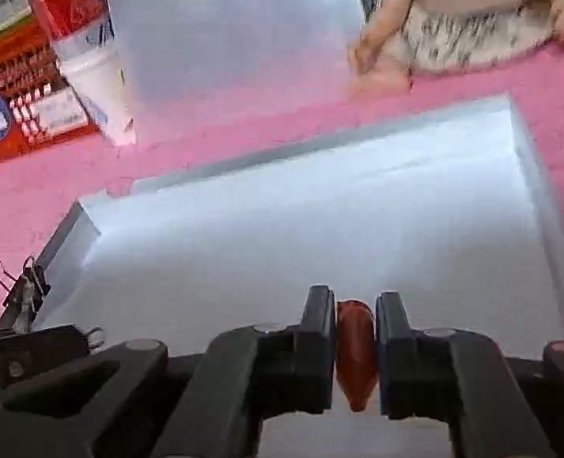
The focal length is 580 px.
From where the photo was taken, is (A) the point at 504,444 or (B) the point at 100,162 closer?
(A) the point at 504,444

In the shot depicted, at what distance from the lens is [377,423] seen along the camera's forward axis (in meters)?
0.219

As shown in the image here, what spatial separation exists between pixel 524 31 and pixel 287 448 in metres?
0.343

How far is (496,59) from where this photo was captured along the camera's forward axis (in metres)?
0.406

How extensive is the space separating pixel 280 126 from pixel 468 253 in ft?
0.753

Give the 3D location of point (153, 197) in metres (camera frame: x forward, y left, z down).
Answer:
(0.388, 0.086, -0.020)

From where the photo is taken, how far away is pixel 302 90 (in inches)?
18.58

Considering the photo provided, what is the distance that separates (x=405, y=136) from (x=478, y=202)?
6.4 cm

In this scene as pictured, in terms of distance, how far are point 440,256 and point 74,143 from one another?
46.8 cm

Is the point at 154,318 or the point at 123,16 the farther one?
the point at 123,16

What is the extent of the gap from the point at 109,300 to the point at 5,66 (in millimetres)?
387

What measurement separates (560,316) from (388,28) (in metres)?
0.295

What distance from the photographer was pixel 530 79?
38.1 centimetres

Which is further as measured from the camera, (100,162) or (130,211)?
(100,162)

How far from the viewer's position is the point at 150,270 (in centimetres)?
35.6

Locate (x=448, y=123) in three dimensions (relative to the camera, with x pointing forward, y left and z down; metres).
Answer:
(0.323, -0.095, -0.059)

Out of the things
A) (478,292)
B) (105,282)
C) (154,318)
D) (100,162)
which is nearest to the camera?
(478,292)

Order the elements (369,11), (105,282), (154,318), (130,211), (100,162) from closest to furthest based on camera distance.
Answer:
1. (154,318)
2. (105,282)
3. (130,211)
4. (369,11)
5. (100,162)

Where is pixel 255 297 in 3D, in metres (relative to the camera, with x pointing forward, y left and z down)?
(0.304, 0.014, 0.036)

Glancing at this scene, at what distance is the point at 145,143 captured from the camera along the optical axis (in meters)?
0.525

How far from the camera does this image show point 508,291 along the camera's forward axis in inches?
9.59

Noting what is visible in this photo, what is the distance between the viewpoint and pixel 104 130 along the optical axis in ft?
1.801

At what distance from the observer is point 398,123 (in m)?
0.333
